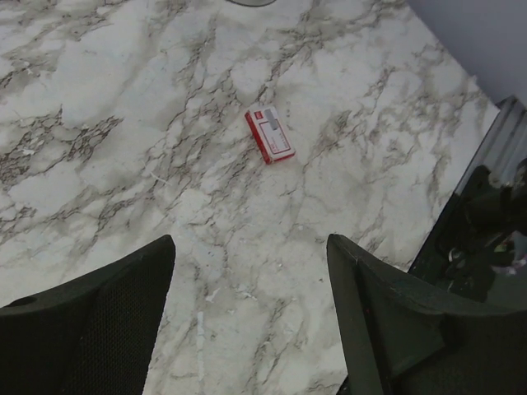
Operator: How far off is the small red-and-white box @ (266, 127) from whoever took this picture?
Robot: Roughly 38.9 cm.
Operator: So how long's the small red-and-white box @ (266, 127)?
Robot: It measures roughly 7.1 cm.
